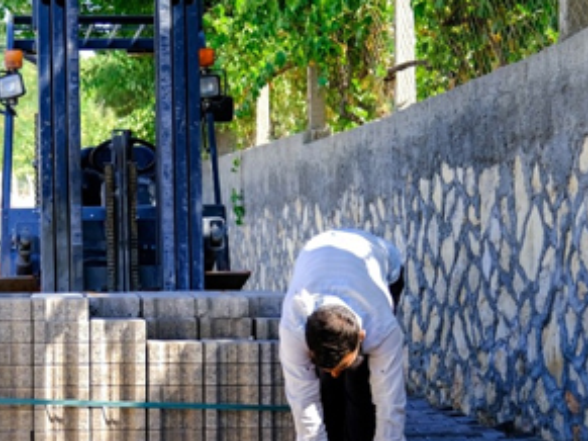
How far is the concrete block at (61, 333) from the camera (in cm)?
623.0
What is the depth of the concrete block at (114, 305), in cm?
646.1
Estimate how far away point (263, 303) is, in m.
6.477
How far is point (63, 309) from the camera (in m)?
6.223
